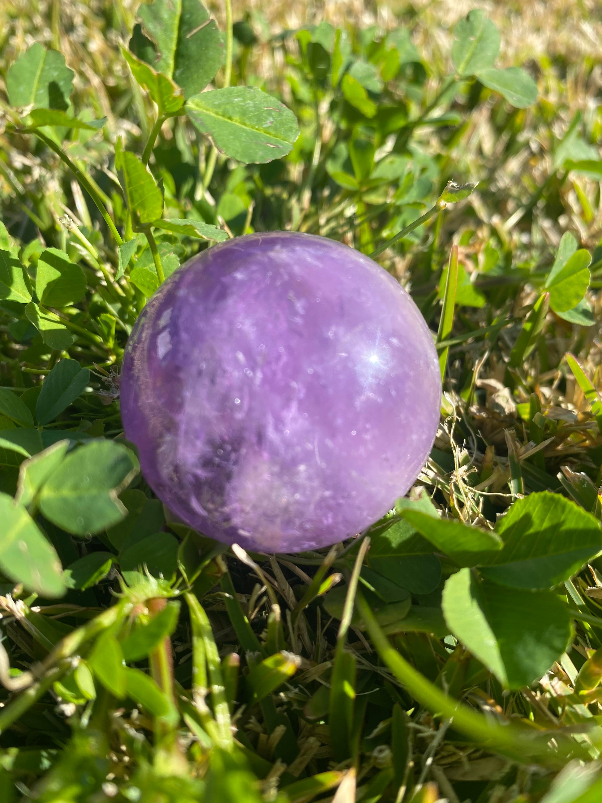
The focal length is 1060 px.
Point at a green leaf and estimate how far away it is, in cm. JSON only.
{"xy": [507, 626], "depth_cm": 15.0}
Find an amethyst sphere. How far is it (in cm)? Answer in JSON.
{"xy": [280, 391], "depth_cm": 14.3}
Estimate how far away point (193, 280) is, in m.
0.152
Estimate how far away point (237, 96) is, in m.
0.178
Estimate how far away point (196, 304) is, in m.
0.149
